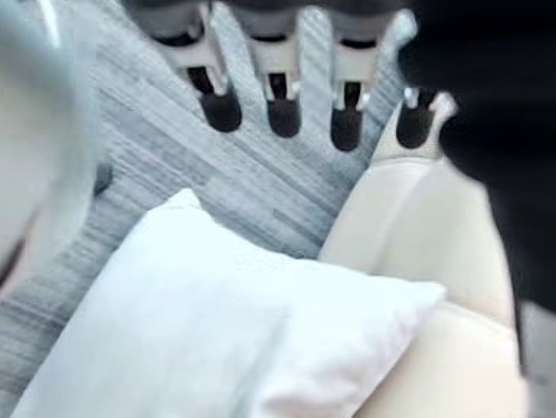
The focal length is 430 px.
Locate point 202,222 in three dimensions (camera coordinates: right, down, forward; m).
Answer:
(-0.076, 0.014, 0.462)

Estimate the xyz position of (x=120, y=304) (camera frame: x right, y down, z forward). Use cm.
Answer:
(-14.1, 8.8, 42.1)

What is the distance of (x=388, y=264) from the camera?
445 millimetres

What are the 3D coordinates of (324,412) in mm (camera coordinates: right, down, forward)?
(30, 131, 276)

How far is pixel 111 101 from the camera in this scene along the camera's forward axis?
0.541 m

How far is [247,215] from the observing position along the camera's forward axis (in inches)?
23.85

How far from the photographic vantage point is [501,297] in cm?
32.3

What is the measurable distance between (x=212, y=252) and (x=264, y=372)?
0.138 meters

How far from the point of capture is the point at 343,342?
11.41 inches

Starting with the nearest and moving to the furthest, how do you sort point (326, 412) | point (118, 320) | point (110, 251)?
1. point (326, 412)
2. point (118, 320)
3. point (110, 251)

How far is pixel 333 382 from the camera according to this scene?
27.9 centimetres

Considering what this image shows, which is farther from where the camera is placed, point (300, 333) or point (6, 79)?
point (300, 333)

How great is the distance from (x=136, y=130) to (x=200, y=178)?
9.2cm

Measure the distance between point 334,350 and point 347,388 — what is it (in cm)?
2.5

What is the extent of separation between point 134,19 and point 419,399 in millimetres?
314

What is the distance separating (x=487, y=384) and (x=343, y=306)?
4.92 inches

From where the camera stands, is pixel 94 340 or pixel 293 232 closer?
pixel 94 340

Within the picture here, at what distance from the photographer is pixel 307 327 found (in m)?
0.300

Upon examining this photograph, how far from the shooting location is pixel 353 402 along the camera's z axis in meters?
0.283

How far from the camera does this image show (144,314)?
15.16 inches

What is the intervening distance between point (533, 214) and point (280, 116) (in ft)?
0.496

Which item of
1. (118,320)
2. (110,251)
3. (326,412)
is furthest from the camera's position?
(110,251)

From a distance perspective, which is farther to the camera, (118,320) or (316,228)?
(316,228)
